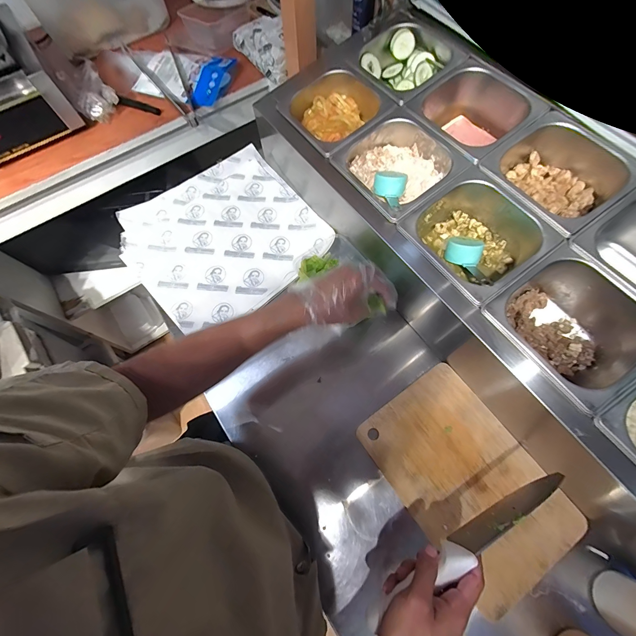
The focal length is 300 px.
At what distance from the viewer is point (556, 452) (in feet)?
1.510

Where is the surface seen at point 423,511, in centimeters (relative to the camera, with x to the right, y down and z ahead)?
(15.6, 28.6, 44.4)

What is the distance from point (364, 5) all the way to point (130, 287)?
102.3cm

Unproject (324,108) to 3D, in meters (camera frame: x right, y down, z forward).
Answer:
(0.013, -0.422, 0.603)

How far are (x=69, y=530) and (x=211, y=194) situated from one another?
66.9 centimetres

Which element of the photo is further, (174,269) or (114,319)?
(114,319)

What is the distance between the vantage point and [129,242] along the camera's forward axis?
63.5cm

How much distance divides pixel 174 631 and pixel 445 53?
34.23 inches

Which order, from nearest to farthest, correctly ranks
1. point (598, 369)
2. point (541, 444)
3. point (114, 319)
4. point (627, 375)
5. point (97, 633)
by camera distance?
point (97, 633)
point (627, 375)
point (598, 369)
point (541, 444)
point (114, 319)

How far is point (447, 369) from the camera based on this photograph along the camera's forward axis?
0.515 m

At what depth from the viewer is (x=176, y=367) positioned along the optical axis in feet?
1.072

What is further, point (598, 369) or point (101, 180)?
point (101, 180)

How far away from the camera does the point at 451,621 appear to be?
0.287 meters

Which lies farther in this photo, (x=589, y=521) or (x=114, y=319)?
(x=114, y=319)

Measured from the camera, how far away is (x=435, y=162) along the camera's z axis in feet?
1.693

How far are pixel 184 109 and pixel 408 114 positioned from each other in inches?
20.20

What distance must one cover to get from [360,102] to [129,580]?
2.465 ft

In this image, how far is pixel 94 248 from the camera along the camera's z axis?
41.22 inches

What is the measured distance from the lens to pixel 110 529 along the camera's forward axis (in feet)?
0.566

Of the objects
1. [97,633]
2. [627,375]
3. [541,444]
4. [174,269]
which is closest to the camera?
[97,633]

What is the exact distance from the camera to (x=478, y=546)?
1.104 ft

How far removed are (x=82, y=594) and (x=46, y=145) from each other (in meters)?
0.880

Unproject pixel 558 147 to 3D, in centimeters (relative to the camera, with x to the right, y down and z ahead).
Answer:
(40.3, -28.5, 50.3)
